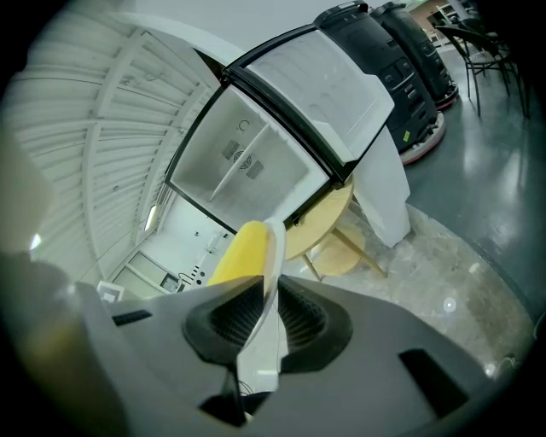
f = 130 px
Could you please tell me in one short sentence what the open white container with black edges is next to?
It is next to a round wooden stool or small table.
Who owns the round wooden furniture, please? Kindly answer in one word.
Unknown
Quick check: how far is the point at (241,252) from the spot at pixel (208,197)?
435 mm
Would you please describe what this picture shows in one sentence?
A wide-angle view from a gripper shows its dark ribbed fingers near a yellow and white object, with an open white container with black edges, round light-wood furniture and large black equipment in a room with a white ribbed ceiling.
